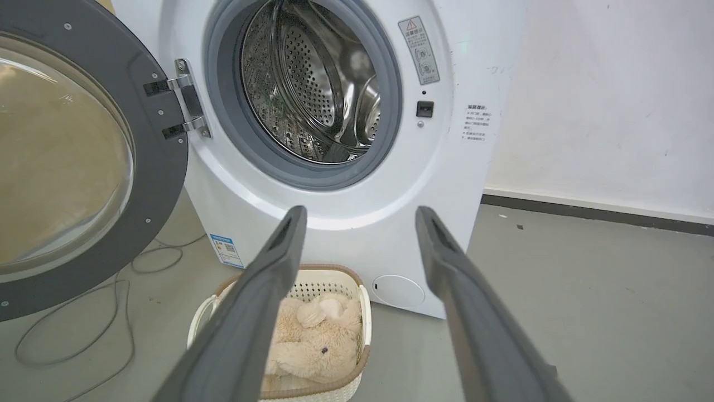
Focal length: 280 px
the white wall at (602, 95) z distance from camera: 66.3 cm
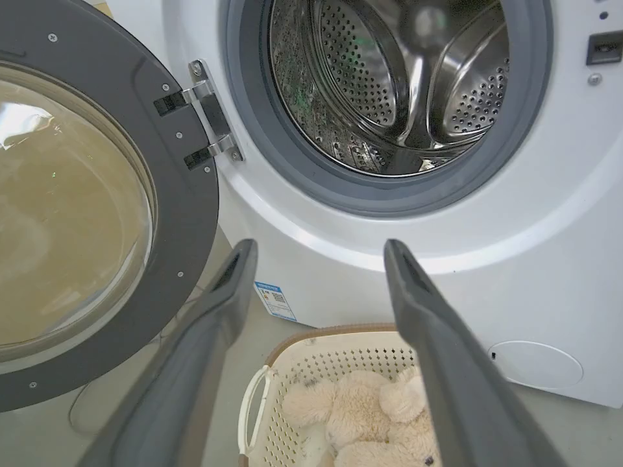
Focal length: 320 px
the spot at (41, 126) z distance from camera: 30.9 cm
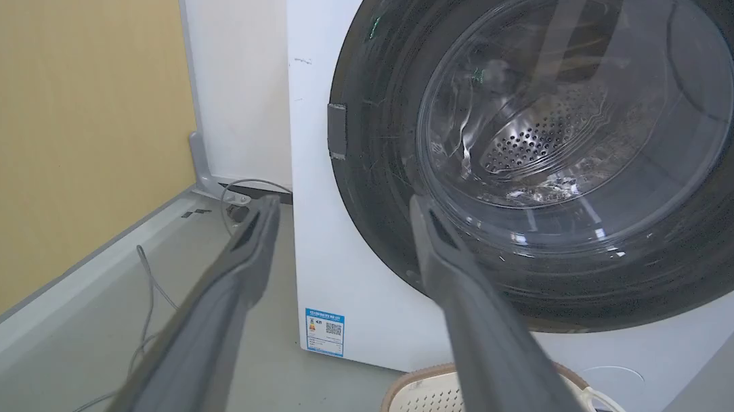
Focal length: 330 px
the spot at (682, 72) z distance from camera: 32.6 cm
